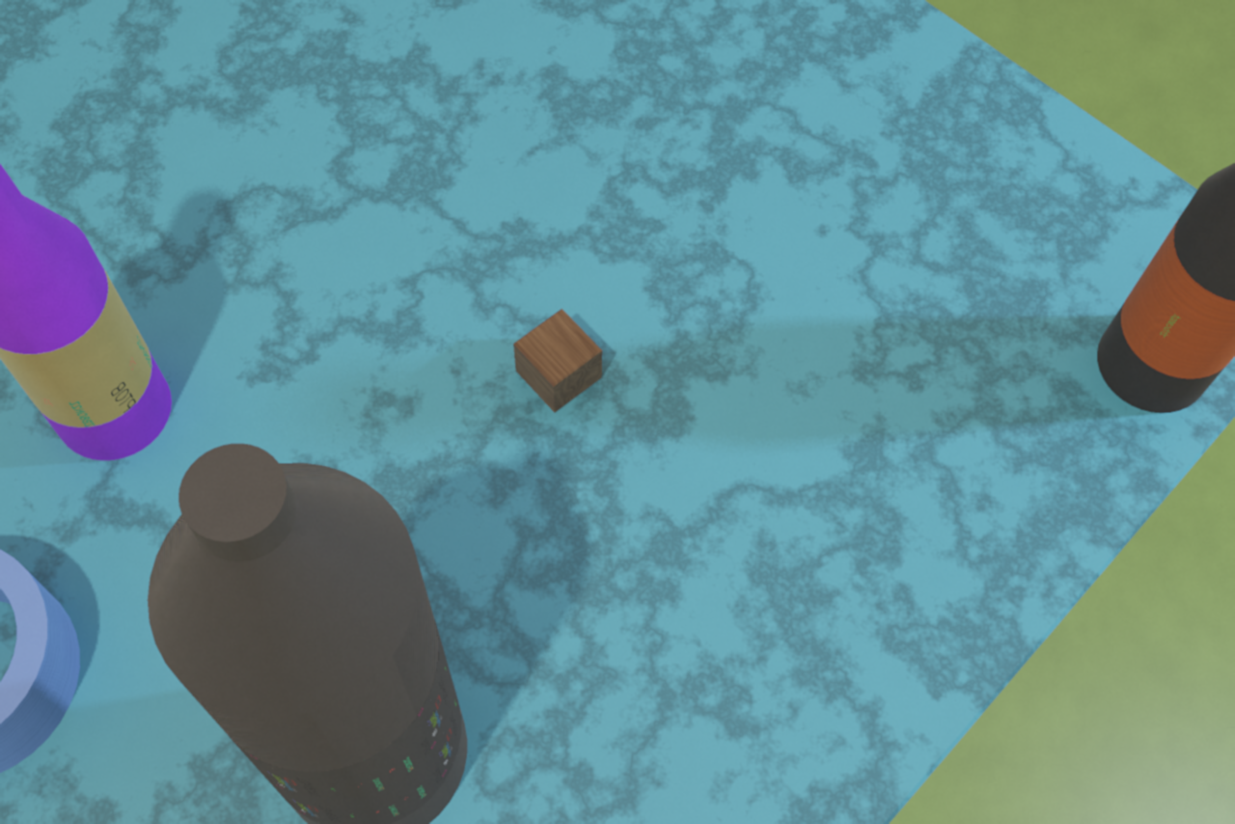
Question: Taking 130 centimetres as the threshold, is the spot at 1189,237 beyond it from the camera? True or false?
Answer: false

Question: I'd like the distance from the camera to the block @ 558,360.
Answer: 75.0 centimetres

Question: The bottle @ 310,637 — depth?
Answer: 45.0 centimetres

